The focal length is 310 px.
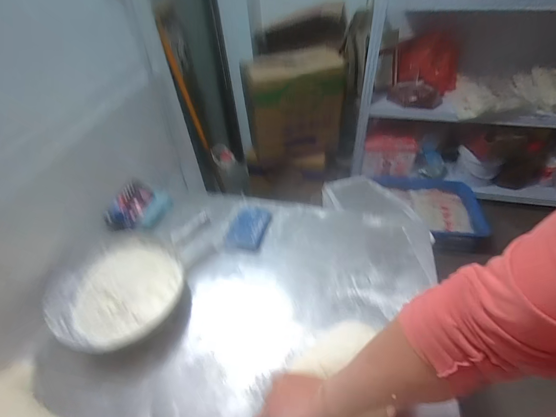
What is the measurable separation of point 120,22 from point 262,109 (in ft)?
2.213

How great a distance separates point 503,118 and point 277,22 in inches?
44.40

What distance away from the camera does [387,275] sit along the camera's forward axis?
2.246ft

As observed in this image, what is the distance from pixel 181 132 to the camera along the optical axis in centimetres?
100.9

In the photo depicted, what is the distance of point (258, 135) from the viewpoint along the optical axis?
138.8 centimetres

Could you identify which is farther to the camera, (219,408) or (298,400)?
(219,408)

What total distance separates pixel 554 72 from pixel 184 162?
66.60 inches

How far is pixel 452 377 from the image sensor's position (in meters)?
0.322

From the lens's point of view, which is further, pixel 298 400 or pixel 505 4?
pixel 505 4

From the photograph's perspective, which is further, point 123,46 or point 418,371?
point 123,46

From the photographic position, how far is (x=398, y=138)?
1599mm

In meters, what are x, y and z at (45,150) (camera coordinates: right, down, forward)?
(-0.813, -0.204, 1.068)

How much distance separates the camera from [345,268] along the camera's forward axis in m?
0.704

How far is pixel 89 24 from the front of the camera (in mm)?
779

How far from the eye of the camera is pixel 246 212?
0.813m

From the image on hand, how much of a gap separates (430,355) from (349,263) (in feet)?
1.254

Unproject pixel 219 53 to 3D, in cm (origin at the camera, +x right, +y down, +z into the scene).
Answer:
(-29.8, -79.1, 155.6)

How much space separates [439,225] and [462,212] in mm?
168

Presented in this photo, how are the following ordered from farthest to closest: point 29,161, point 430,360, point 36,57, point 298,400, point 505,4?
1. point 505,4
2. point 29,161
3. point 36,57
4. point 298,400
5. point 430,360

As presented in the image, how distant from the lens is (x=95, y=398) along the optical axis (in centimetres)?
51.9

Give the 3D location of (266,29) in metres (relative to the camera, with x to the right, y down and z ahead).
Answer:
(-0.055, -0.863, 1.466)

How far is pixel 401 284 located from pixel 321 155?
39.45 inches

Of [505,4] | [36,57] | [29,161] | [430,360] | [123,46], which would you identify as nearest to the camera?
[430,360]
